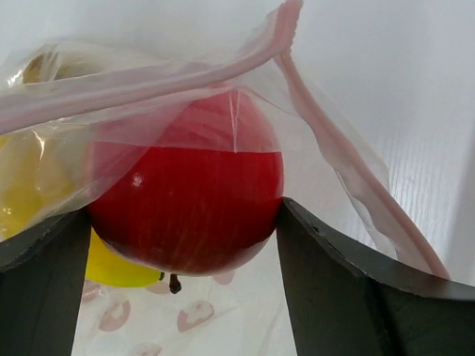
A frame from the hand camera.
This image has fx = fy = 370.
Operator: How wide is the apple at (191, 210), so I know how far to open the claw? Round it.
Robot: 7 centimeters
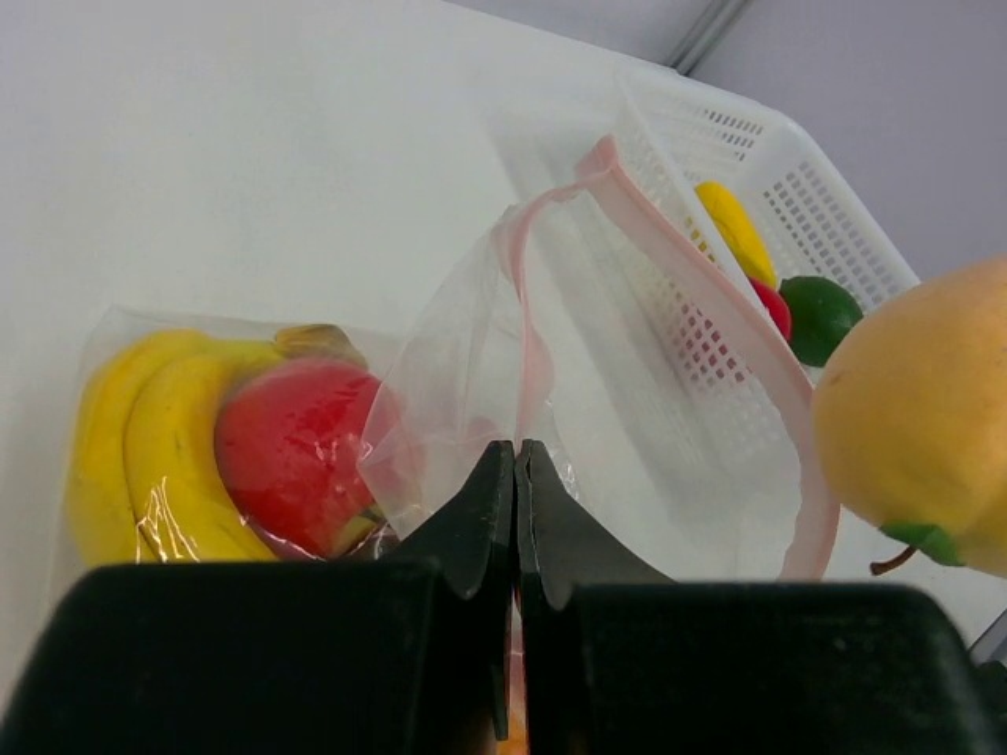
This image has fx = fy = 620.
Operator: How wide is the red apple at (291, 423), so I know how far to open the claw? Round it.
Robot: 5 centimeters
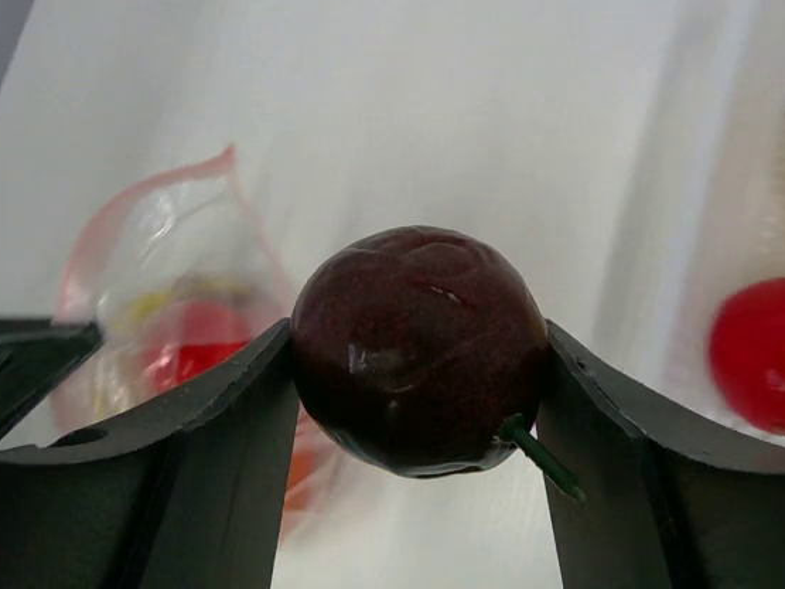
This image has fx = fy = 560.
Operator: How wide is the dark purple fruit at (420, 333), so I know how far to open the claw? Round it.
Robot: 5 centimeters
